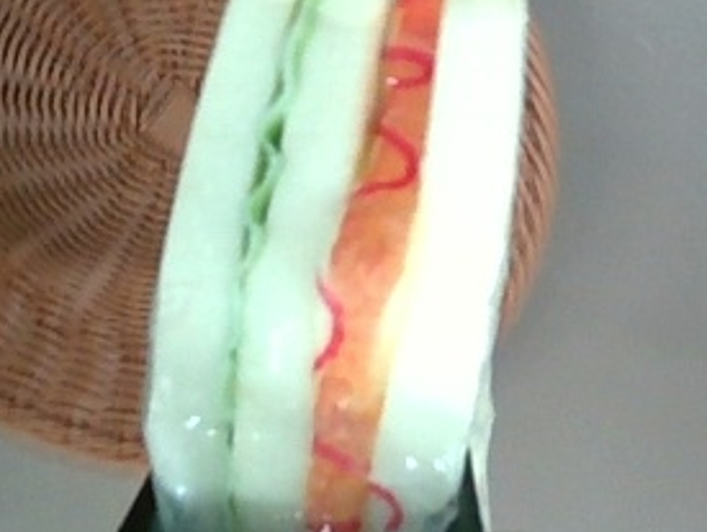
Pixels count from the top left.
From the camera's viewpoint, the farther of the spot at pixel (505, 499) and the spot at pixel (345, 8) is the spot at pixel (505, 499).
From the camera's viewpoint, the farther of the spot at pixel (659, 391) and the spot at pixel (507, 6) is the spot at pixel (659, 391).
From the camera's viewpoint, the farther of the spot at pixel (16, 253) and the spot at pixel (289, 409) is the spot at pixel (16, 253).
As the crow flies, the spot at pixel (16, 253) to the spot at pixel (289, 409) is 0.346 m.
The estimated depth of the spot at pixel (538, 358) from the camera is 0.472 m.
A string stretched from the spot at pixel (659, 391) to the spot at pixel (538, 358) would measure 0.062 m.
